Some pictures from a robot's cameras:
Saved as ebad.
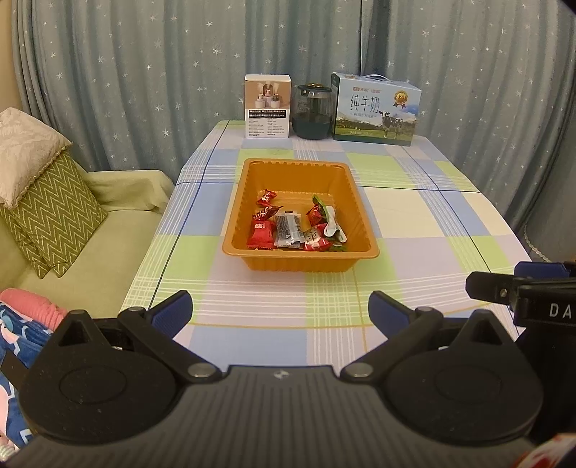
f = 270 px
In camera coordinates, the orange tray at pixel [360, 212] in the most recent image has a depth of 0.422 metres.
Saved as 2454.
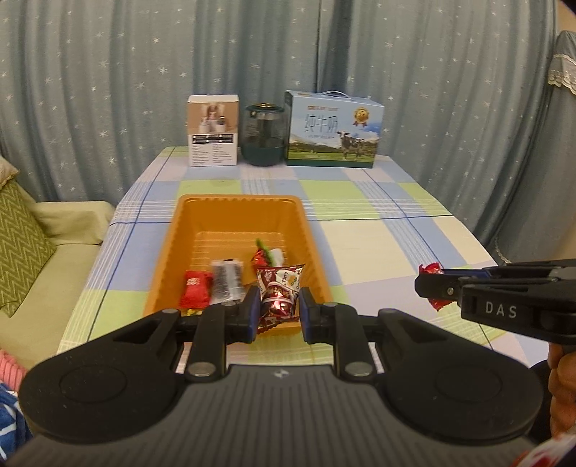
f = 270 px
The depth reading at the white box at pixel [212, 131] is 0.660 metres.
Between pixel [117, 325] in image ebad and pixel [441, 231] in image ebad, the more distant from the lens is pixel [441, 231] in image ebad.
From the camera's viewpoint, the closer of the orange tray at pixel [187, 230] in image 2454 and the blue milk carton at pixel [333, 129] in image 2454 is the orange tray.
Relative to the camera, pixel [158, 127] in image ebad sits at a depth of 0.969 metres.
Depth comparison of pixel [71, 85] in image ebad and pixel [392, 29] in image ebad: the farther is pixel [71, 85] in image ebad.
